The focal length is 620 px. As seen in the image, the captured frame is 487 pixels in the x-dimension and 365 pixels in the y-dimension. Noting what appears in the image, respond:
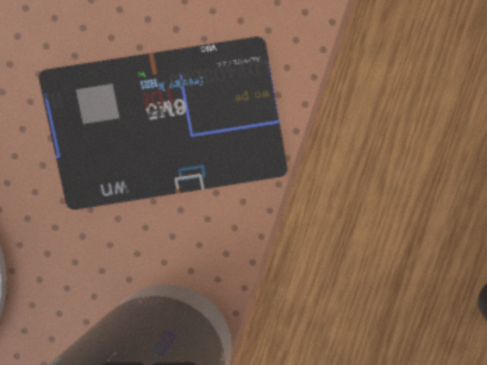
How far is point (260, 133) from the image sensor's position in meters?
0.239

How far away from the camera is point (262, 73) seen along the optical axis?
23.7 centimetres

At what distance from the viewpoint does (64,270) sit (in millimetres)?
259

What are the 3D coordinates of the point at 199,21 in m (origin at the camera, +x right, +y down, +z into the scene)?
(-0.016, -0.060, 0.239)

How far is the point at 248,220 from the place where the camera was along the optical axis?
0.245m

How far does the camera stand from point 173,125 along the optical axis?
244mm

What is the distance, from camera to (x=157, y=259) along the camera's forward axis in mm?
253

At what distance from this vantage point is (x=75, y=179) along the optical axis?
9.96 inches

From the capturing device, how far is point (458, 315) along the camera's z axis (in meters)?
1.133

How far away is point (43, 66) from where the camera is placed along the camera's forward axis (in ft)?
0.821
